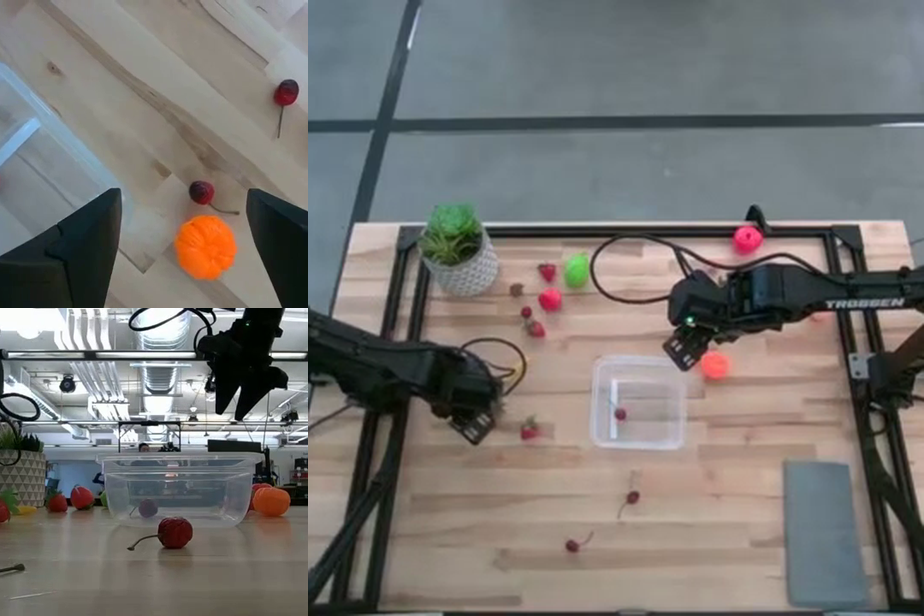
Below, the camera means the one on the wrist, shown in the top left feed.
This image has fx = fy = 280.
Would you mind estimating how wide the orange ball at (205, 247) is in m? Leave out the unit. 0.052
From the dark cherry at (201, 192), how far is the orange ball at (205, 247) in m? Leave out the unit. 0.045
